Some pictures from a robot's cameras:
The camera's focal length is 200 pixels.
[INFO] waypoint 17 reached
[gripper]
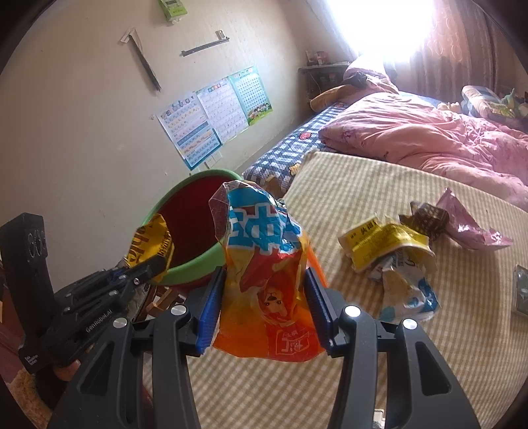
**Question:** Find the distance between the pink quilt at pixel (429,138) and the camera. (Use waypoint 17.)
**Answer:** 59.0 centimetres.

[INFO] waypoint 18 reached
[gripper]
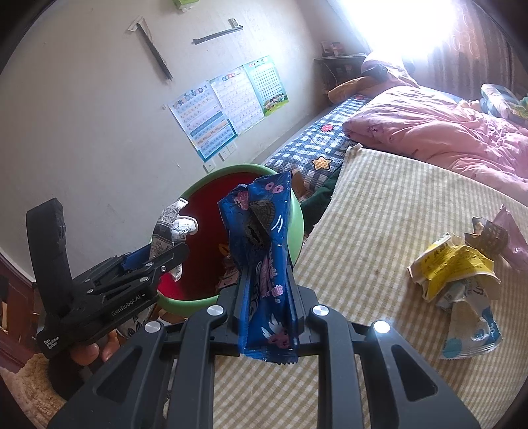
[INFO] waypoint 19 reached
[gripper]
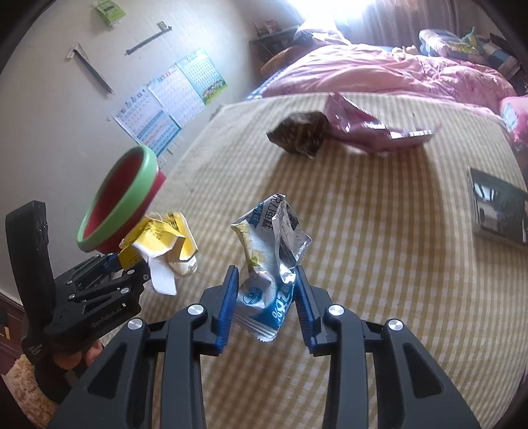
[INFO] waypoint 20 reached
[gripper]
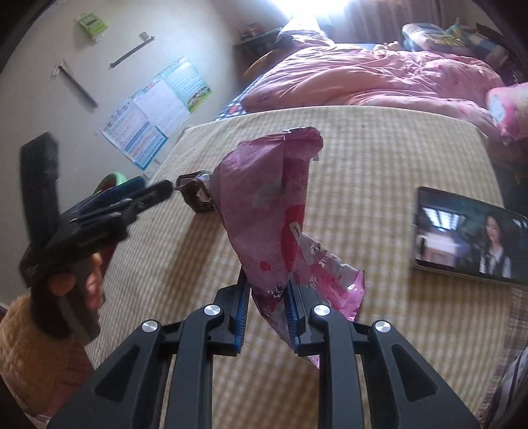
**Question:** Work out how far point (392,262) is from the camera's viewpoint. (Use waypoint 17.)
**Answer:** 17.9 centimetres.

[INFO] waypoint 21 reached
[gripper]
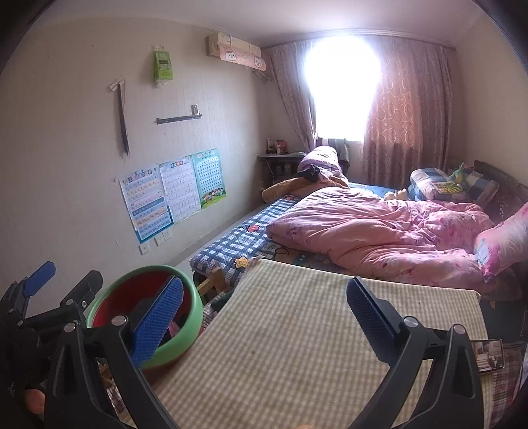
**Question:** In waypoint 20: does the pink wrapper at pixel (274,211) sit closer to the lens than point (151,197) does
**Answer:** Yes.

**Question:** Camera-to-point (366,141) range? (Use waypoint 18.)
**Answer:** 80.4 centimetres.

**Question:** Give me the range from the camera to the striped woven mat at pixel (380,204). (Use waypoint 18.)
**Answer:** 24.3 centimetres.

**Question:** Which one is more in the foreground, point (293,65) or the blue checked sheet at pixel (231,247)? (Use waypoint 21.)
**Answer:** The blue checked sheet at pixel (231,247).

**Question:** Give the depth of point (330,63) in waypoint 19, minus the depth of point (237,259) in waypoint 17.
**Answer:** 61.5 centimetres.

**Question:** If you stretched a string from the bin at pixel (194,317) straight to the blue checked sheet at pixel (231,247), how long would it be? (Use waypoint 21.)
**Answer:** 84.4 centimetres.

